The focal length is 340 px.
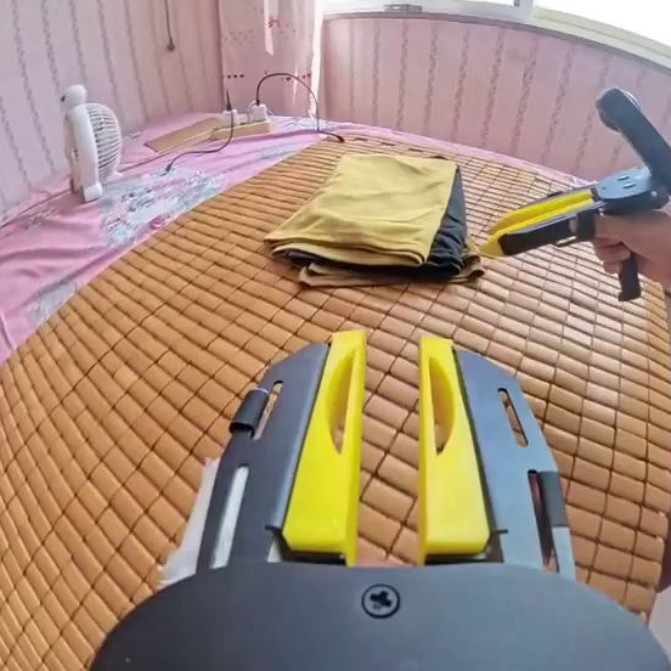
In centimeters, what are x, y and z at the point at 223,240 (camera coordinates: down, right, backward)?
(-14.1, -17.1, -49.4)

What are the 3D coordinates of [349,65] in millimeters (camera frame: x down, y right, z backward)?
(-1086, 14, -1136)

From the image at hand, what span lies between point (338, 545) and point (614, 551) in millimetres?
268

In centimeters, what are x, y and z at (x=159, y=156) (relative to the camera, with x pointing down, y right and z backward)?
(-49.7, -51.5, -84.2)

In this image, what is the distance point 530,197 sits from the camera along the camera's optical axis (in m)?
0.52

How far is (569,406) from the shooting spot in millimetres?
262

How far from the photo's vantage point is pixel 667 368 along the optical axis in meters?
0.27

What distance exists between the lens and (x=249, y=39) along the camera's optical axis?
3.880 ft

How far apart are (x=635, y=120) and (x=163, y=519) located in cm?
48.4

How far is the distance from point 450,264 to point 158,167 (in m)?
0.81

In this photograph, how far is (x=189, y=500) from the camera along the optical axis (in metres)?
0.25

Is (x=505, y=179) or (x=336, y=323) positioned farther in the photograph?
(x=505, y=179)

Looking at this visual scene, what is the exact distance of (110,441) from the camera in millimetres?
290

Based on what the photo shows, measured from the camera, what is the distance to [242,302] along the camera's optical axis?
397 millimetres

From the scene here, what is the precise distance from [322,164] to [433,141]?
0.29 meters

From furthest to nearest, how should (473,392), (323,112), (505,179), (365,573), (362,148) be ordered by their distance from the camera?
(323,112) → (362,148) → (505,179) → (473,392) → (365,573)

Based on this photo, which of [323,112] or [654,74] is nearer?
[654,74]

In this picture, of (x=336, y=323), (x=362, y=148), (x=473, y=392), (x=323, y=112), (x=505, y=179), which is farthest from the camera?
(x=323, y=112)

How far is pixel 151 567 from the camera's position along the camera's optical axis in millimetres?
214

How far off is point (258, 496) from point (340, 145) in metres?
0.81

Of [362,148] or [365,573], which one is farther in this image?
[362,148]

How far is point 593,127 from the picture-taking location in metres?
0.80

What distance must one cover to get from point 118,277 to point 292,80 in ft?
3.70
